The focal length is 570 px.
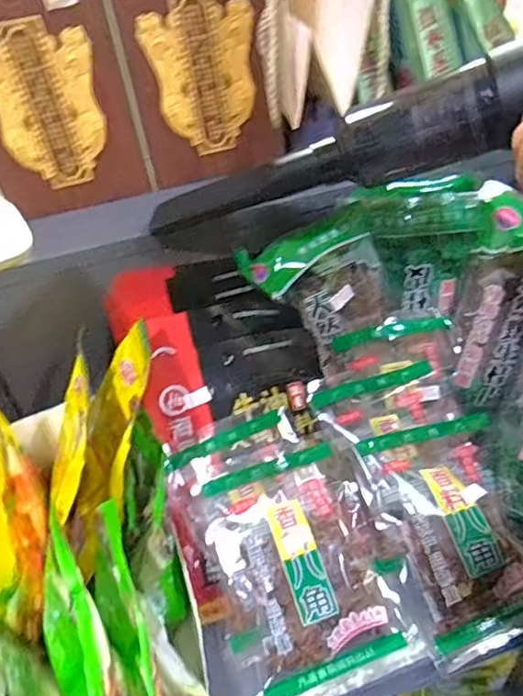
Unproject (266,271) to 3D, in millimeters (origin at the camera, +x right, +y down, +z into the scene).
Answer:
(4, -64, 476)

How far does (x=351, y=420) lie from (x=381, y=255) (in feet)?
0.467

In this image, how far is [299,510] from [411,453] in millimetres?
107

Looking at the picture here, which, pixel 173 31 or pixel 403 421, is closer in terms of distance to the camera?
pixel 173 31

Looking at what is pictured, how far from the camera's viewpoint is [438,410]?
49.0cm

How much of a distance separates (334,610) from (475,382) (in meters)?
0.230

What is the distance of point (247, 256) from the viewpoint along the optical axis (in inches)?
18.96

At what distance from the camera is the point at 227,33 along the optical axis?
0.449 metres

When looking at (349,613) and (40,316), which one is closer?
(349,613)

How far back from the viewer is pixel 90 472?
17.15 inches

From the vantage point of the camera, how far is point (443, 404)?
49.3cm

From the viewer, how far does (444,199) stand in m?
0.476

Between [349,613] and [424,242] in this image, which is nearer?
[349,613]

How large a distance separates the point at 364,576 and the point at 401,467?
8.9cm

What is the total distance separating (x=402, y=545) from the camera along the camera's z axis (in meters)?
0.441

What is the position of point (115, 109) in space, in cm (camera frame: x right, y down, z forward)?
(-11.8, -19.3, 46.6)

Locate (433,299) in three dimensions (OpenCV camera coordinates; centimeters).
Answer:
(15.0, -4.2, 49.6)

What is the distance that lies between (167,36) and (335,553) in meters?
0.414

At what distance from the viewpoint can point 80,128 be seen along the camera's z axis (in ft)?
1.511

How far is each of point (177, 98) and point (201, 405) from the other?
254 mm

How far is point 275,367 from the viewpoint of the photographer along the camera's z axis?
501 millimetres
